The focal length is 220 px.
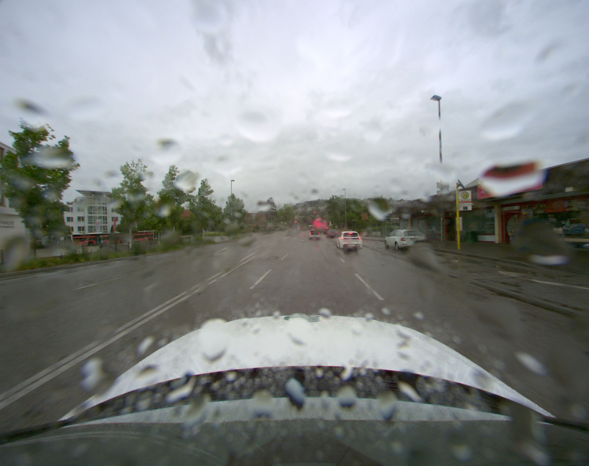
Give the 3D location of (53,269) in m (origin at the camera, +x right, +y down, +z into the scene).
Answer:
(-10.39, 1.56, 9.34)

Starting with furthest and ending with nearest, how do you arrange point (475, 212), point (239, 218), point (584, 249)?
point (239, 218), point (475, 212), point (584, 249)

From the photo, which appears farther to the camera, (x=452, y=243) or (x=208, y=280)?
(x=452, y=243)

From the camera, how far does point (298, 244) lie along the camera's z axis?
22.5m

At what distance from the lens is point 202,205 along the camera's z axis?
2560 centimetres

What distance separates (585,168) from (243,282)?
15.2 meters

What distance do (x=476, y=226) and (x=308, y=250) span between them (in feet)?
45.2

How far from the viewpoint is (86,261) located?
10.8m

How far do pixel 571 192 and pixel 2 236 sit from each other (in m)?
67.7

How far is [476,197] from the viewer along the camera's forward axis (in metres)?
15.0

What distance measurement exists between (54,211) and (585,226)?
289ft

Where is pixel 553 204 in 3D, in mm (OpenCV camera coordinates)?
(14603, -1529, 12619)

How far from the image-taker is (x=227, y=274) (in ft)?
25.8

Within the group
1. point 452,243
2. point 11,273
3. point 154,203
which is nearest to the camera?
point 11,273

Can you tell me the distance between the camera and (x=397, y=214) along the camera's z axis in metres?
25.5

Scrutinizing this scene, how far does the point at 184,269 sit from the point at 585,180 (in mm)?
17736

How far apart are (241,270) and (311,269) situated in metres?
2.75

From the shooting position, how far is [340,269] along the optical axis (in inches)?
330

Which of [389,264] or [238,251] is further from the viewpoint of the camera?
[238,251]

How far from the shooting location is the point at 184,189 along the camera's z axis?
786 inches

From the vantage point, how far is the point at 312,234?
1271 inches

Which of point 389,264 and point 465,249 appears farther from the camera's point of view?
point 465,249

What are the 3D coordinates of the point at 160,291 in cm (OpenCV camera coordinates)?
(-363, 154, 580)
